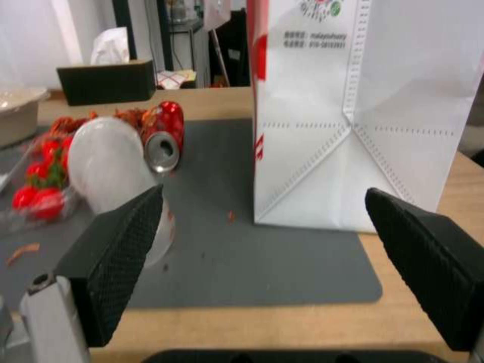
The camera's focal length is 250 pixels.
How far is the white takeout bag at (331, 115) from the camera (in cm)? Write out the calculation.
Actual span: about 19.7 cm
Edges: (253, 115), (468, 115)
Span in pixels = 468 - 253 = 215 px
Depth = focal length * actual span / span in pixels = 250 * 19.7 / 215 = 22.9 cm
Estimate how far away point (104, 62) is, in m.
0.699
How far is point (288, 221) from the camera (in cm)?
29.3
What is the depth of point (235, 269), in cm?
25.4
